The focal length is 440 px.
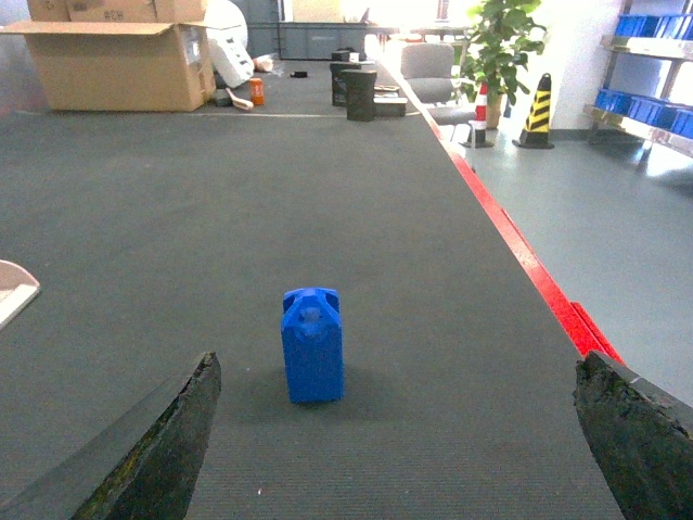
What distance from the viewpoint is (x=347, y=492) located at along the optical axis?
290mm

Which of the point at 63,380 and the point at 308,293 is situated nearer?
the point at 308,293

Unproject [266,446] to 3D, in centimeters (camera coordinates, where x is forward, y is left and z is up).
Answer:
(32.2, 6.0, -14.0)

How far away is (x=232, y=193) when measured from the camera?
0.794 metres

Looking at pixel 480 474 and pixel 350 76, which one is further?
pixel 350 76

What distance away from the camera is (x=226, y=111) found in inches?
55.56

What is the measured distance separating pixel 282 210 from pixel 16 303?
14.99 inches

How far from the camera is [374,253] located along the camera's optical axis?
1.952 feet

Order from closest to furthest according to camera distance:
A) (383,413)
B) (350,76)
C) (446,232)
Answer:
(383,413), (446,232), (350,76)

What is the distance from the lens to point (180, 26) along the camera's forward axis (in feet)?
4.302

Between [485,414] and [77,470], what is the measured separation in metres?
0.333

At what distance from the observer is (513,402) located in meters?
0.357

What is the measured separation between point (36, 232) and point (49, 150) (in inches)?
19.52

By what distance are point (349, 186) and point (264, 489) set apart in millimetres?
617

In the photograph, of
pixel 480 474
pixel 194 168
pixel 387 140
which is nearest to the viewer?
pixel 480 474

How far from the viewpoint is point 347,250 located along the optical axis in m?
0.604

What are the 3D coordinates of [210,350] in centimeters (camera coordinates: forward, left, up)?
(41.8, 13.1, -8.7)

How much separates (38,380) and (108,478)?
1.349ft

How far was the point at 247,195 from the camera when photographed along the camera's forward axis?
78.3cm

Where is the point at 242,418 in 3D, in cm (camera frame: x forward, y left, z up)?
(34.5, 8.3, -12.7)

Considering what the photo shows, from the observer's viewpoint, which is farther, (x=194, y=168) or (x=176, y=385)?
(x=194, y=168)

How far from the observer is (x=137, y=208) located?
0.730 meters

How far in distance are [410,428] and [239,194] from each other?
0.572m
